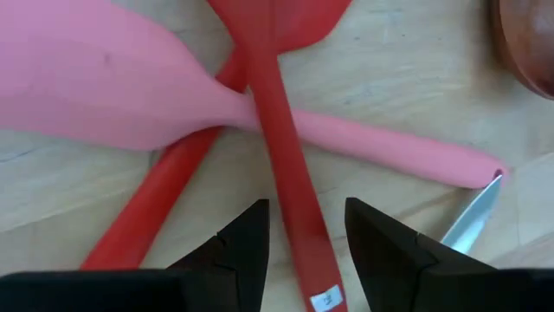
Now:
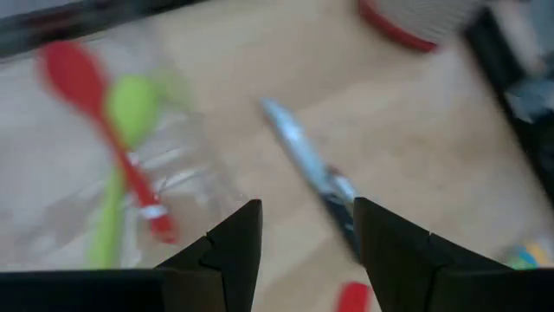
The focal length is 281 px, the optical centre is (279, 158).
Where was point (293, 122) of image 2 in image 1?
out of view
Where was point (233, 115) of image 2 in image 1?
out of view
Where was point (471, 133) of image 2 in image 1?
out of view
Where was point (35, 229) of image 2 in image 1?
out of view
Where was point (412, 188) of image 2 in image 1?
out of view
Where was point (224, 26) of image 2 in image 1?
out of view
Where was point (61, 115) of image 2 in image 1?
out of view
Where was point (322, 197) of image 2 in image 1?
out of view
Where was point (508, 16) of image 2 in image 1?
out of view
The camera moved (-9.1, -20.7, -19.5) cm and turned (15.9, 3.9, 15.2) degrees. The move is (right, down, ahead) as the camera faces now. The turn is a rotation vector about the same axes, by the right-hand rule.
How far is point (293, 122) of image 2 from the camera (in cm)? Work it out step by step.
Match in image 1: out of view, so can't triangulate
Estimated depth ≈ 31.2 cm
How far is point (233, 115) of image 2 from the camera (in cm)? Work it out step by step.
Match in image 1: out of view, so can't triangulate
Estimated depth ≈ 29.8 cm
